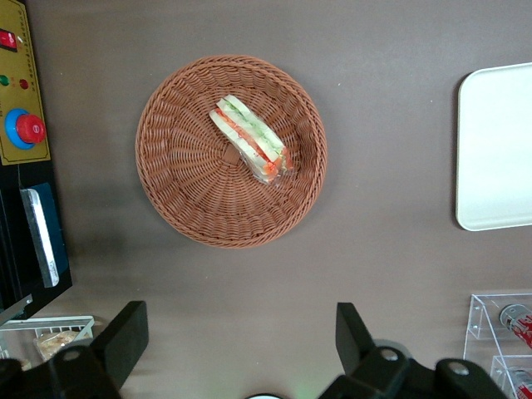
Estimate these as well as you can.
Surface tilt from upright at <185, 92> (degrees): 31
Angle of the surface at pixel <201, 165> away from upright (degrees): 87
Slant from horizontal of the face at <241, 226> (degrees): 50
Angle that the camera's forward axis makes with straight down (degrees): 14
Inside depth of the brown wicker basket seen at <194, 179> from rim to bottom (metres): 0.042
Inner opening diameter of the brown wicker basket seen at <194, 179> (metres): 0.274
